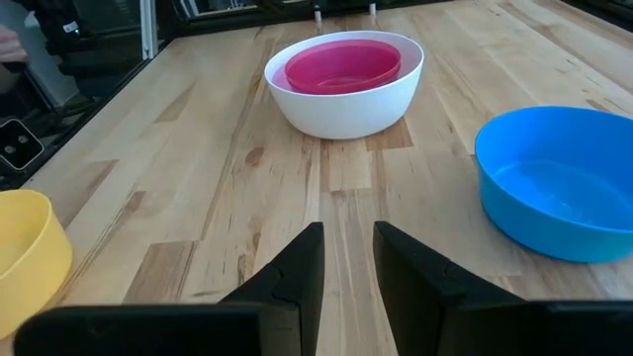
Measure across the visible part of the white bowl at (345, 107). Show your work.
Actual span ~ 14.3 cm
Edges: (267, 85), (417, 85)
Span in pixels = 417 - 267 = 150 px
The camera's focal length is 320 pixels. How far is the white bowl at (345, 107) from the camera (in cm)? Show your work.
Distance from the camera = focal length * actual span / span in pixels = 320 * 14.3 / 150 = 30.5 cm
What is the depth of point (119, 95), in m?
0.50
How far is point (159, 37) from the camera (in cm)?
68.7
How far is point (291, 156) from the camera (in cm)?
31.9
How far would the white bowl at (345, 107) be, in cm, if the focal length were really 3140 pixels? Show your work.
Distance from the camera = focal length * actual span / span in pixels = 3140 * 14.3 / 150 = 299.3 cm
